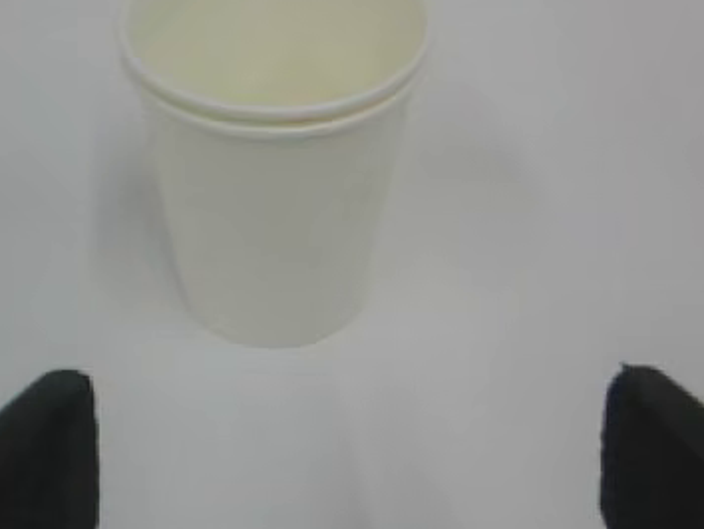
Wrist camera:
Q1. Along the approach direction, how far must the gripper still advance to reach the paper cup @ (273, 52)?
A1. 16.0 cm ahead.

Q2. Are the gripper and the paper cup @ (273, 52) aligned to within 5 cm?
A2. Yes

